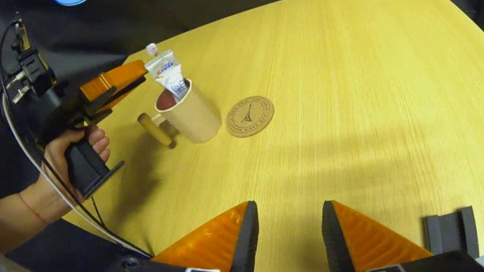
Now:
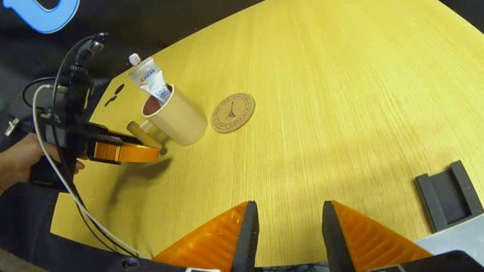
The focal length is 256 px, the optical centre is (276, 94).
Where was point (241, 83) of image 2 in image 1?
[261, 85]
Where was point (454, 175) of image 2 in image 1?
[461, 216]
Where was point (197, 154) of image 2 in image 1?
[207, 154]
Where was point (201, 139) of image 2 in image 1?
[213, 139]
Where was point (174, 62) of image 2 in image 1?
[193, 53]
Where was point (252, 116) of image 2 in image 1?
[269, 123]
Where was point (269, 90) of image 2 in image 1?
[290, 96]
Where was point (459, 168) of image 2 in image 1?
[468, 211]
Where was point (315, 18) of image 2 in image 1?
[347, 24]
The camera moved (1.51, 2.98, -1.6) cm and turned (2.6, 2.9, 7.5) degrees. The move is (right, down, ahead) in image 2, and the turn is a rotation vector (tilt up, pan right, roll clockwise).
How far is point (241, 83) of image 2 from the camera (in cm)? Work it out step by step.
In image 1: (261, 85)
Lens distortion: small
Corrected for the turn = (261, 85) rotated by (-2.6, -2.9, -7.5) degrees = (248, 99)
Shift in y = 99 - 83 = 16 px
Pixels from centre = 99 - 94 = 5 px
Depth = (focal length × move down - pixels from centre × move ahead) / shift = (256 × 2.98 - 5 × (-1.6)) / 16 = (762.88 - (-8)) / 16 = 770.88 / 16 = 48.2 cm
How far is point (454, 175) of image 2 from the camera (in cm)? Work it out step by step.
In image 1: (461, 216)
Lens distortion: too large to triangulate
Depth ≈ 17.9 cm
